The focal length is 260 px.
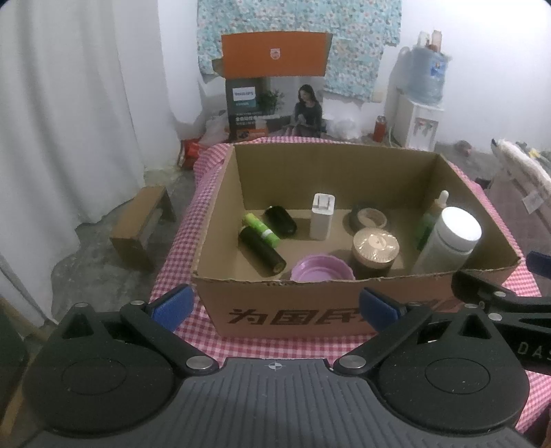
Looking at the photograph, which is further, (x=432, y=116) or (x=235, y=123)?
(x=432, y=116)

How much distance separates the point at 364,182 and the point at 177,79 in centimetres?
123.6

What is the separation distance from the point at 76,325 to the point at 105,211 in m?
1.23

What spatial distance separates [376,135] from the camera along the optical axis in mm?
1542

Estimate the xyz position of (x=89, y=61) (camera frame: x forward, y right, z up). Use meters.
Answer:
(0.692, -0.785, 0.702)

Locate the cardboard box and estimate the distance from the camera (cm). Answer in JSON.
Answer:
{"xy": [293, 310], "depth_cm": 19.3}

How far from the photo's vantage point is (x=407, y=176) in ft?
1.11

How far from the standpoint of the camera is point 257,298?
0.18 m

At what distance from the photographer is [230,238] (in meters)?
0.28

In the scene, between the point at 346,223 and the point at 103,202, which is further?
the point at 103,202

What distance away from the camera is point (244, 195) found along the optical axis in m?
0.37

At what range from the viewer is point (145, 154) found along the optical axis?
49.86 inches

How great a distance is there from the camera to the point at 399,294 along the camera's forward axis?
18.3 centimetres

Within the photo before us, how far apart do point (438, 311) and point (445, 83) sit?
1.83 meters

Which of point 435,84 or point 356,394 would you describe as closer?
point 356,394

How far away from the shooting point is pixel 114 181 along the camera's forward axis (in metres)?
1.04

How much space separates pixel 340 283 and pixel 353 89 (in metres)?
1.67

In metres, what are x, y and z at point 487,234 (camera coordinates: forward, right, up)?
(0.216, 0.233, -0.006)
